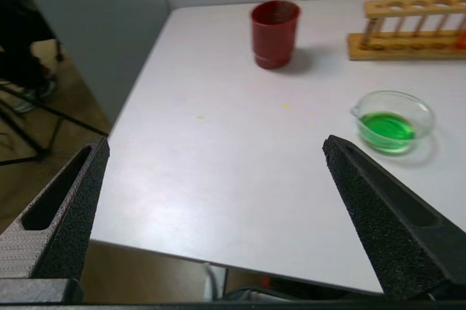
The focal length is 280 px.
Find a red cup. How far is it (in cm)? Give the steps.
Pixel: (274, 15)
Endpoints: (252, 34), (295, 34)
Span in the image = 295 - 252 = 43 px
True span: about 7.1 cm
Distance from the camera = focal length * true span / span in the image = 280 * 7.1 / 43 = 46.2 cm
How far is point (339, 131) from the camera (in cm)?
40.8
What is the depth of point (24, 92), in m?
1.843
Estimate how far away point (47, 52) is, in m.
2.258
